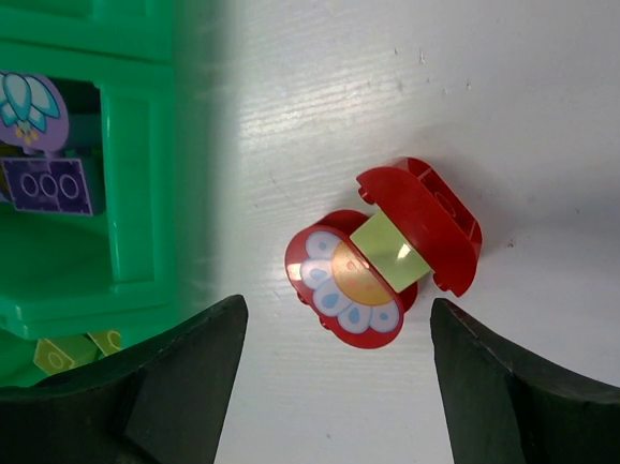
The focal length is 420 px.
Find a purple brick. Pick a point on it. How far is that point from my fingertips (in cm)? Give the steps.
Where the fingertips would meet: pixel (336, 307), depth ~ 14.9 cm
Purple brick: pixel (44, 184), depth ~ 23.9 cm
Forward = object depth - fingertip depth = 23.9 - 14.9 = 9.0 cm
Right of the fingertips ~ -17.1 cm
Down from the fingertips ~ -5.9 cm
Total distance = sqrt(forward**2 + right**2 + down**2) = sqrt(9.0**2 + (-17.1)**2 + (-5.9)**2) = 20.2 cm
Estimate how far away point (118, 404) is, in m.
0.071
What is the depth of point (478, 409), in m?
0.092
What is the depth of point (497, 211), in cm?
18.6
